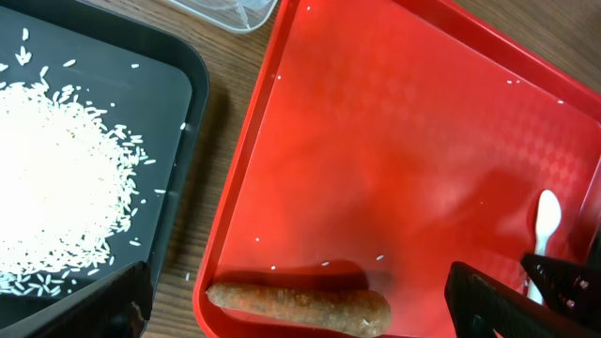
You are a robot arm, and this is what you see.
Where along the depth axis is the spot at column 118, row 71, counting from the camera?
7.3 inches.
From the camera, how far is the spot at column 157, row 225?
8.1 inches.
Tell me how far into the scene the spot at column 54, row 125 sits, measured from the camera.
7.0 inches.
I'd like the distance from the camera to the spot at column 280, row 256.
9.4 inches.
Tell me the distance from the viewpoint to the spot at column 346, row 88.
9.2 inches.
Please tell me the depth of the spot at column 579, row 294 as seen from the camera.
10.6 inches.
